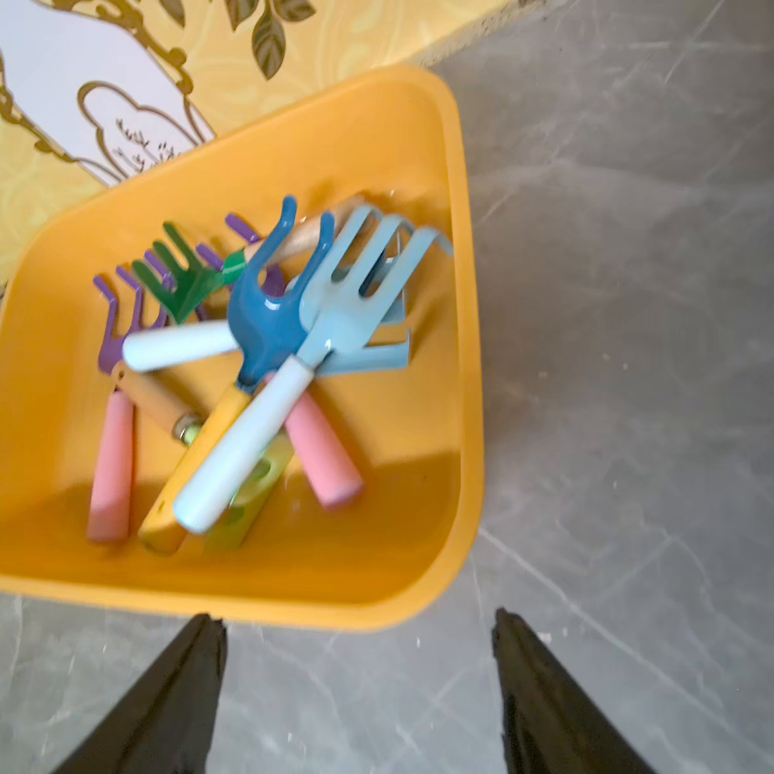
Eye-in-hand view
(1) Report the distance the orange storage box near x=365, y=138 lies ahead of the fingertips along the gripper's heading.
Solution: 241 millimeters
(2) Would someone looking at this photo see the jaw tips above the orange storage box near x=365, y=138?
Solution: no
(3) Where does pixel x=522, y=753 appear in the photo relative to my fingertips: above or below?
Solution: below
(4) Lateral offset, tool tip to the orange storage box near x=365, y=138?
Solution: right: 12 millimeters
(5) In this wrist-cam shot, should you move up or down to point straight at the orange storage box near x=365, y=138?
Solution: up
